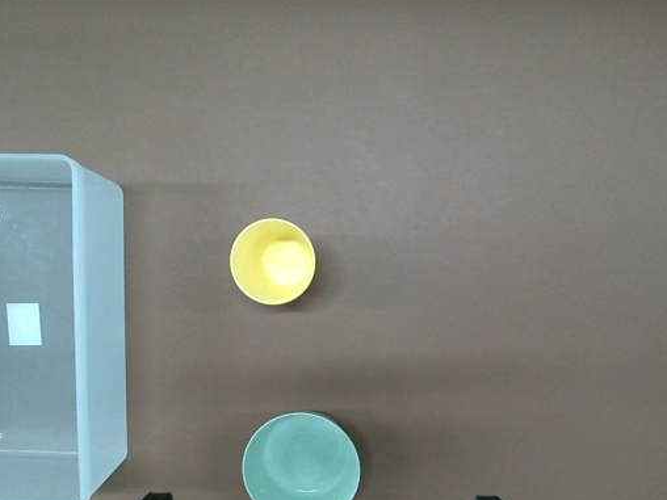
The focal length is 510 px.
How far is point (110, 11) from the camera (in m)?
0.515
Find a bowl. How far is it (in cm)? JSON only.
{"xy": [300, 470], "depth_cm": 56.2}
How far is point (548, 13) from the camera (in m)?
0.507
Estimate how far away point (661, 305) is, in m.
0.534
